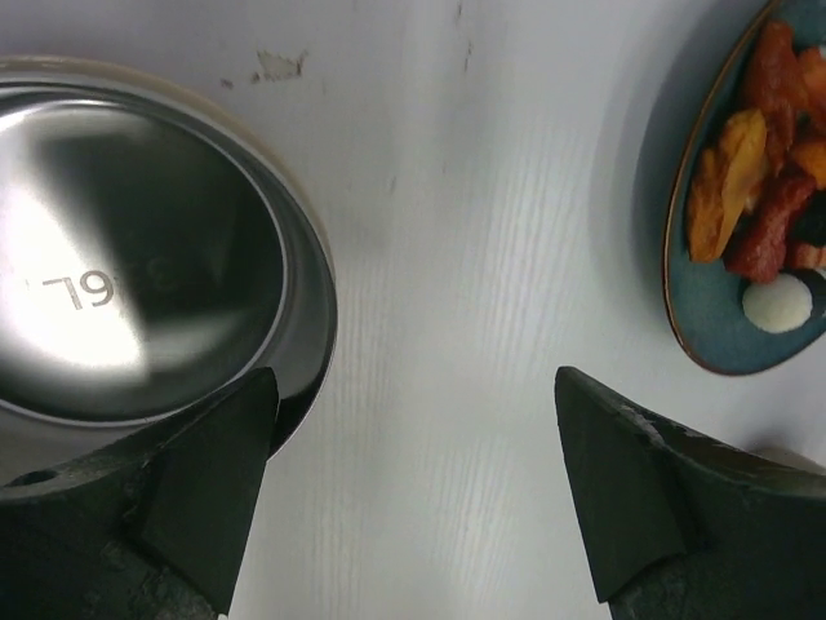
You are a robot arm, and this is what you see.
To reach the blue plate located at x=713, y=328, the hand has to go right.
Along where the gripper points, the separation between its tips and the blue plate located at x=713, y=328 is 8.4 cm.
